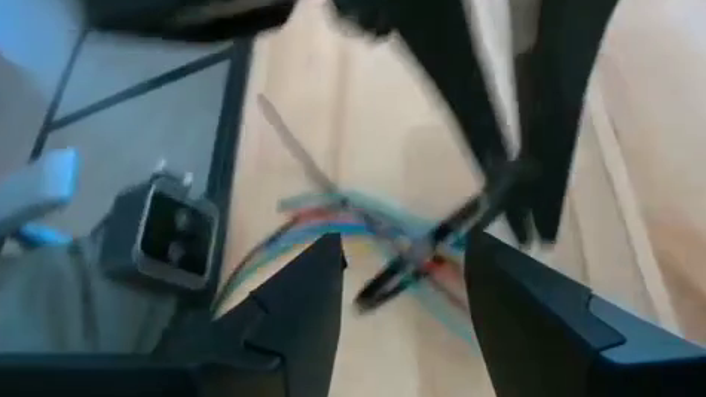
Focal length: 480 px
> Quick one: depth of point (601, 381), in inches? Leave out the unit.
2.2
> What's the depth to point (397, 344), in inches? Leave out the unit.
8.1
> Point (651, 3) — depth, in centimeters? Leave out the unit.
21.2
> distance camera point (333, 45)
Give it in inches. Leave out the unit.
12.2
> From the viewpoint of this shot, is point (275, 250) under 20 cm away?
No
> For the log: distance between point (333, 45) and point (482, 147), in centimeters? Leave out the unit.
22.1
